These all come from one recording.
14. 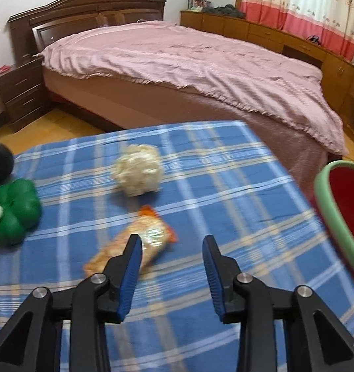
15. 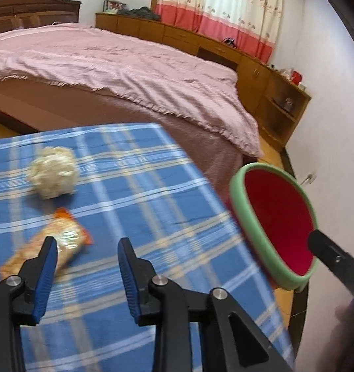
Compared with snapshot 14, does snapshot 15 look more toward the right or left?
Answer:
Right
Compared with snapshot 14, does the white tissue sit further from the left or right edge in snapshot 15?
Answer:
Right
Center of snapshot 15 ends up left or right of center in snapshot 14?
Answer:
Right
